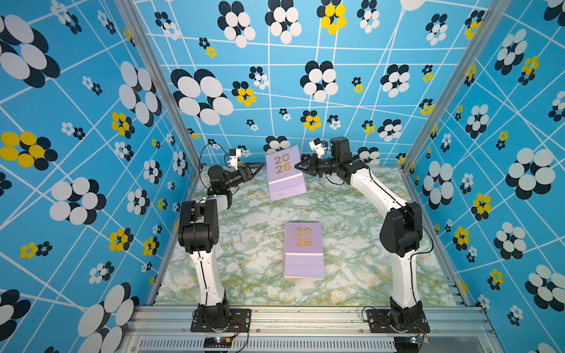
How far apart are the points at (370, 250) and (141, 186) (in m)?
0.94
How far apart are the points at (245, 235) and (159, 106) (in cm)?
65.7
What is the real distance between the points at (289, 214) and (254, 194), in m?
0.22
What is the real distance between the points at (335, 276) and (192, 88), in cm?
97.3
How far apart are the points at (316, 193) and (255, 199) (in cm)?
31.1
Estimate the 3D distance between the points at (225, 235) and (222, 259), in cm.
10.4
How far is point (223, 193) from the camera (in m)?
0.85
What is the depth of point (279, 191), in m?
0.87
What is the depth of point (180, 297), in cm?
80.7
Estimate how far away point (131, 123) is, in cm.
75.2
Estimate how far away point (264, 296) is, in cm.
80.7
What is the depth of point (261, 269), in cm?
87.0
